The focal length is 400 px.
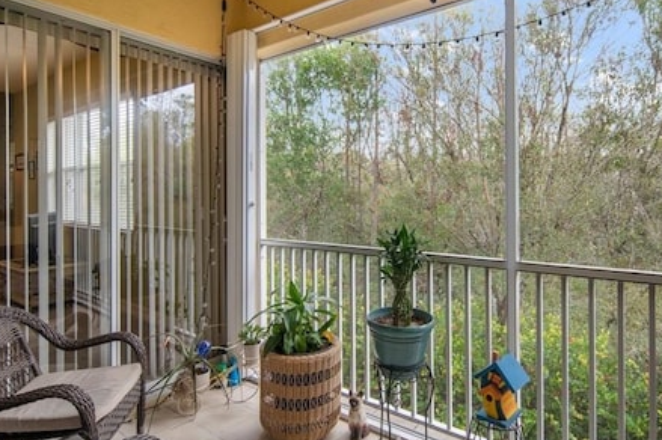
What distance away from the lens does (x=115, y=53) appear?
101 inches

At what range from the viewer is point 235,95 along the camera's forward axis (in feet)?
9.83

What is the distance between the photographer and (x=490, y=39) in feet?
9.38

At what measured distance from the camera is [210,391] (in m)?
2.91

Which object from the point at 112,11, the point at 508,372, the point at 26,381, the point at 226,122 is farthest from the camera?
the point at 226,122

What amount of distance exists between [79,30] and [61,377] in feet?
6.22

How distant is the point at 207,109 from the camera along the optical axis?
3097 mm

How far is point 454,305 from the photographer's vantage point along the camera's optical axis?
124 inches

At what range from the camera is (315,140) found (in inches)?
147

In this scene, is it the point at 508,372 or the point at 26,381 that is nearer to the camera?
the point at 508,372

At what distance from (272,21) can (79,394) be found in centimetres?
247

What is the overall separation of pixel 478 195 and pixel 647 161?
1133 millimetres

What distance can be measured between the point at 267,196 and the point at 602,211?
241cm

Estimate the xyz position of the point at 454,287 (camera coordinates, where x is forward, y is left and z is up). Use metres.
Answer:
(3.25, -1.04, -0.55)

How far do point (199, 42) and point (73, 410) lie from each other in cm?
239

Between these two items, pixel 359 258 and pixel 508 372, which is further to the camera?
pixel 359 258

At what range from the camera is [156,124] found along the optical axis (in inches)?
111

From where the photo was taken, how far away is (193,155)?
302 cm

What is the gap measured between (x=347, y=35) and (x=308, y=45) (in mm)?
328

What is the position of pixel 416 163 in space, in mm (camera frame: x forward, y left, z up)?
(3306, -735, 476)

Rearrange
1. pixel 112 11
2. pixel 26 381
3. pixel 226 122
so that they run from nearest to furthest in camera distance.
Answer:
1. pixel 26 381
2. pixel 112 11
3. pixel 226 122

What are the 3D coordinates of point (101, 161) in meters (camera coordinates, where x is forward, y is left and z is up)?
(2.56, 1.37, 0.35)
